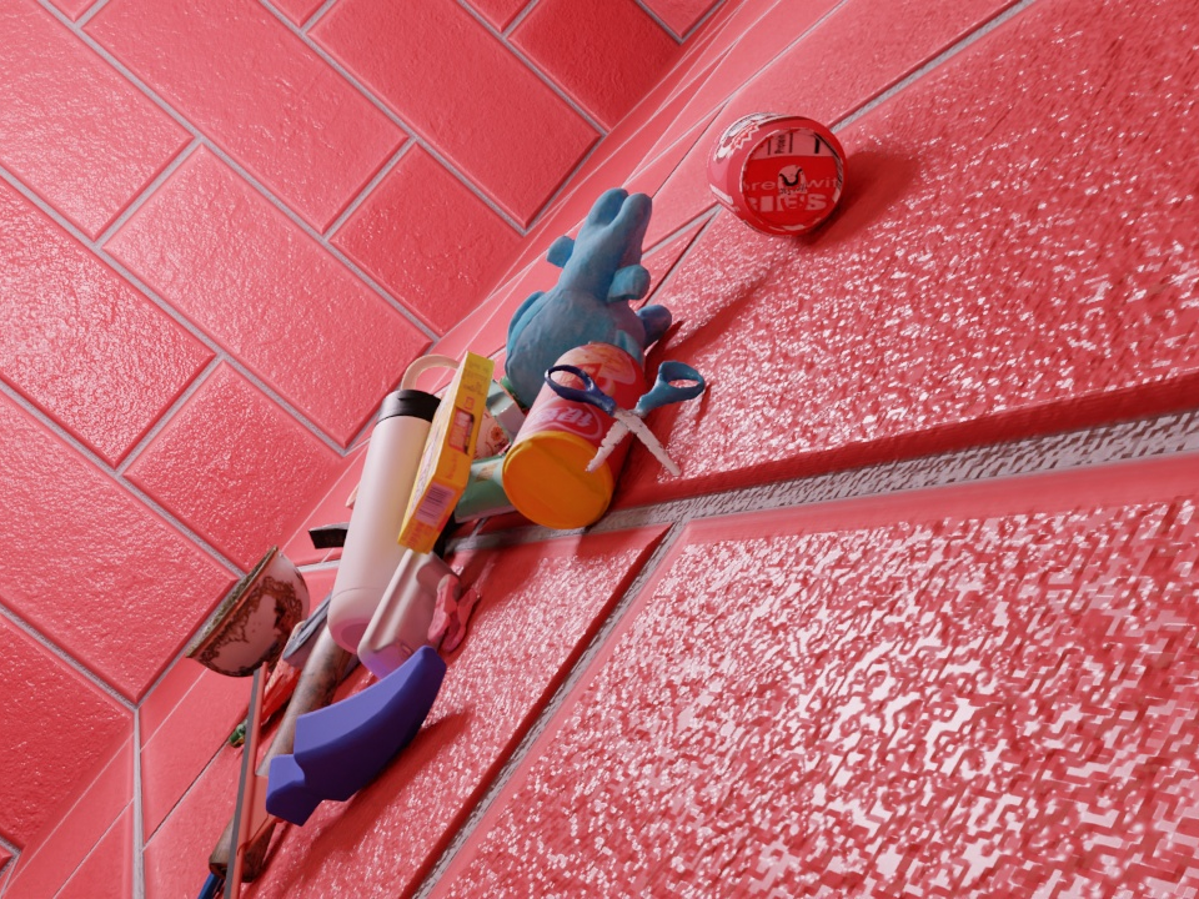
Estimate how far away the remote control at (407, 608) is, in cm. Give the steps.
Edge pixels: (439, 557), (378, 678)
Actual span across the view ≈ 9.2 cm
Span in pixels = √((439 - 378)² + (678 - 557)²) = 136 px
Focal length ≈ 1150 px
Depth = focal length × actual span / span in pixels = 1150 × 9.2 / 136 = 77.8 cm
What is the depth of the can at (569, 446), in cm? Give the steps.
Edge pixels: (607, 344), (542, 526)
Actual span across the view ≈ 12.1 cm
Span in pixels = √((607 - 542)² + (526 - 344)²) = 193 px
Depth = focal length × actual span / span in pixels = 1150 × 12.1 / 193 = 72.1 cm
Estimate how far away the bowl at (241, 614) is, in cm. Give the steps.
Edge pixels: (297, 568), (212, 671)
Actual span across the view ≈ 15.1 cm
Span in pixels = √((297 - 212)² + (671 - 568)²) = 134 px
Depth = focal length × actual span / span in pixels = 1150 × 15.1 / 134 = 129.6 cm
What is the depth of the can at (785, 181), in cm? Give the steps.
Edge pixels: (708, 172), (845, 172)
Actual span across the view ≈ 9.2 cm
Span in pixels = 845 - 708 = 137 px
Depth = focal length × actual span / span in pixels = 1150 × 9.2 / 137 = 77.2 cm
